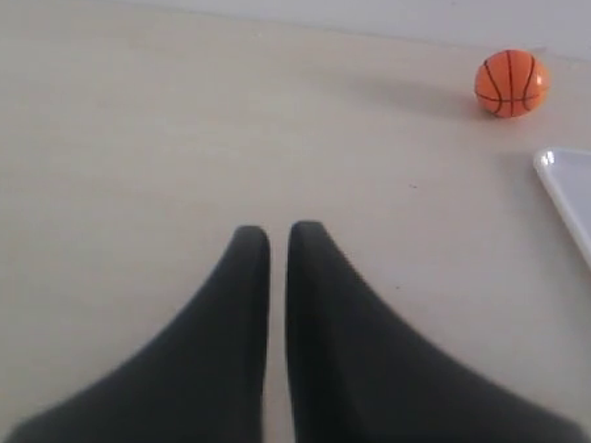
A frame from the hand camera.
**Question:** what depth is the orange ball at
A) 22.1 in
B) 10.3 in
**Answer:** A)

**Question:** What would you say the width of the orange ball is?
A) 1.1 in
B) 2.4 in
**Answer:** B)

